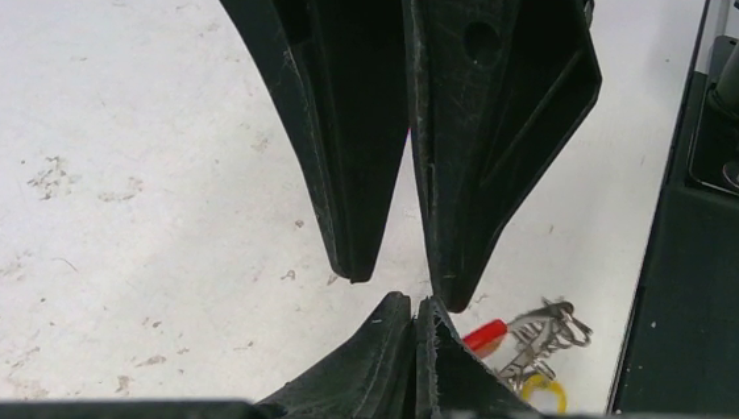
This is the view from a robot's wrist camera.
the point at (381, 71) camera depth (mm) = 165
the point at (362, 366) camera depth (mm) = 92
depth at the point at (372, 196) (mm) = 174
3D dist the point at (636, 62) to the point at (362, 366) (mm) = 444
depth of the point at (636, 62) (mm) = 449
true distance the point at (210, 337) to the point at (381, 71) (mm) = 185
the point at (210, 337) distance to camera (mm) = 293
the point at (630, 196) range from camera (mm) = 351
